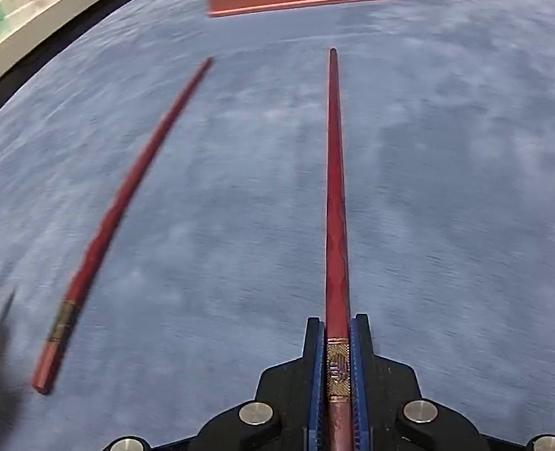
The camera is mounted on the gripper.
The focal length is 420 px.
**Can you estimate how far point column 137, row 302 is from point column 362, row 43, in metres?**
0.211 metres

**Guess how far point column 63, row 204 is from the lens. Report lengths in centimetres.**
21.1 centimetres

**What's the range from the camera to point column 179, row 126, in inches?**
9.1 inches

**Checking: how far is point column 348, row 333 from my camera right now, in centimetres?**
12.1 centimetres

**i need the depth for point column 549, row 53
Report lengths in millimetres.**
210 millimetres

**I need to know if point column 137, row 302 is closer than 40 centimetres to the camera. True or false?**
True

